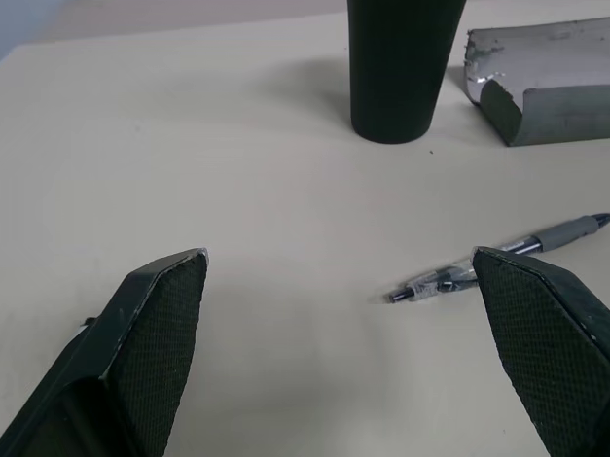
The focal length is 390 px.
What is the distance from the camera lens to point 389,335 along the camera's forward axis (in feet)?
0.533

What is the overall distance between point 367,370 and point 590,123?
23.7 centimetres

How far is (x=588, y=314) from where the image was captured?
0.064 metres

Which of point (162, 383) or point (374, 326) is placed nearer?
point (162, 383)

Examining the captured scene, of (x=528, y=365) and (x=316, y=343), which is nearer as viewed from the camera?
(x=528, y=365)

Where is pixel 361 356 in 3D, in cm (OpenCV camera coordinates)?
(2.3, 5.2, 15.5)

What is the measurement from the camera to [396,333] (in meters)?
0.163

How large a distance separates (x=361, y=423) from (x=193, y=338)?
73 mm

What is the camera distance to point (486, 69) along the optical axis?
32.1cm

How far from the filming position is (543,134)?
0.844 feet

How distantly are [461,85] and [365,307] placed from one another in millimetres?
242

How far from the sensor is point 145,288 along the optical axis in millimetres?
71

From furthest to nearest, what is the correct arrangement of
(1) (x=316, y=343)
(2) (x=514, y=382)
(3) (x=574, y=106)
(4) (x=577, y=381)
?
(3) (x=574, y=106), (1) (x=316, y=343), (2) (x=514, y=382), (4) (x=577, y=381)

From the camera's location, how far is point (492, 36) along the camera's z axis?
302 mm

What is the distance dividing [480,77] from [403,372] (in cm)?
27.8

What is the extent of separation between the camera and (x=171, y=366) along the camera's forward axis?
75 mm

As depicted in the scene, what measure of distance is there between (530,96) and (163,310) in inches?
10.27

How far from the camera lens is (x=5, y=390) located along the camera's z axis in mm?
153

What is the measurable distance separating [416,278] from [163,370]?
0.452 feet

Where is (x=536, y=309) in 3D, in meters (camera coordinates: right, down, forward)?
(0.046, 0.016, 0.074)

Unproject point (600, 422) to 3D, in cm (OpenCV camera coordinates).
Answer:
(4.8, 3.1, 6.1)

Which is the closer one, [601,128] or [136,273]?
[136,273]

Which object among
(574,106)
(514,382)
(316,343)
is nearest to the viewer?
(514,382)
